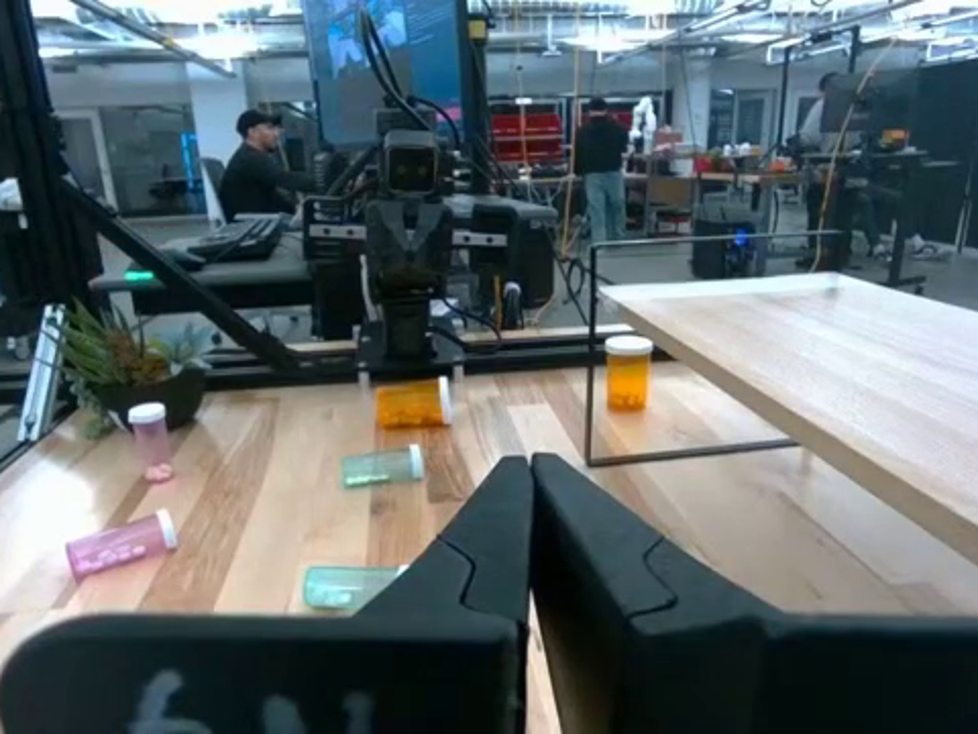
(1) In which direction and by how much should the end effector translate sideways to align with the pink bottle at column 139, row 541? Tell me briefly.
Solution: It comes to 226 mm to the left.
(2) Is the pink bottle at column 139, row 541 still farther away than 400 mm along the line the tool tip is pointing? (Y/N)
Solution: N
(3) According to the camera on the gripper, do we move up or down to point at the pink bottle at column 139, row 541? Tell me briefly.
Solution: Down, in the image.
